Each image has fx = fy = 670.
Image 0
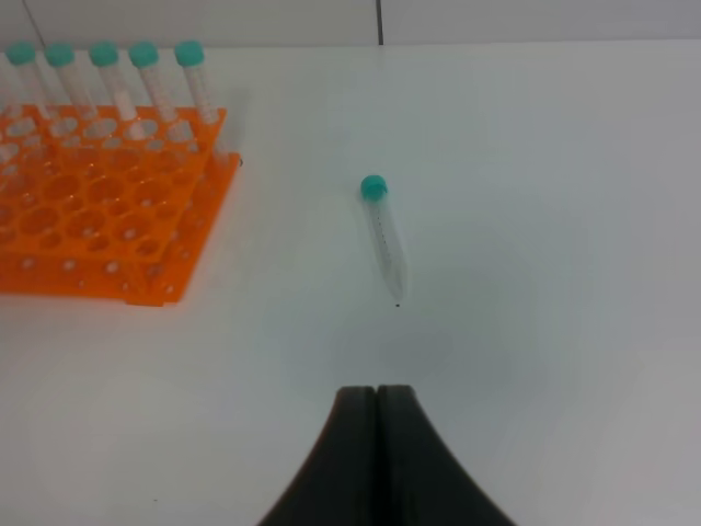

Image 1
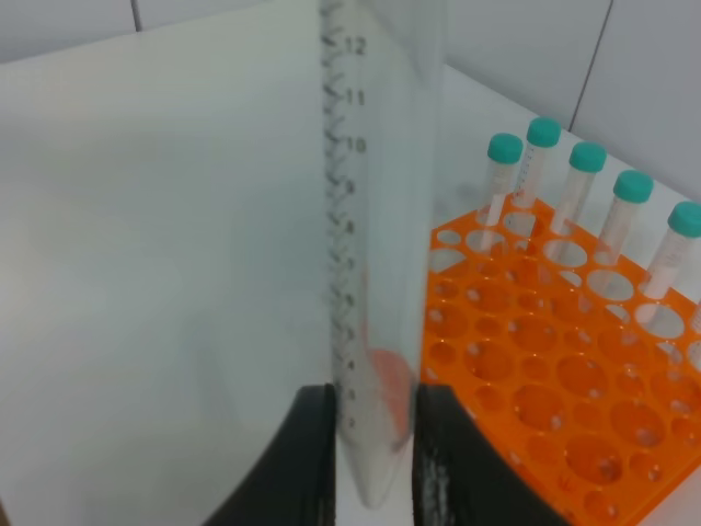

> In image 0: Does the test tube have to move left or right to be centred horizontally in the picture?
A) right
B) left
A)
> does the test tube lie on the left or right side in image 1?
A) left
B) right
B)
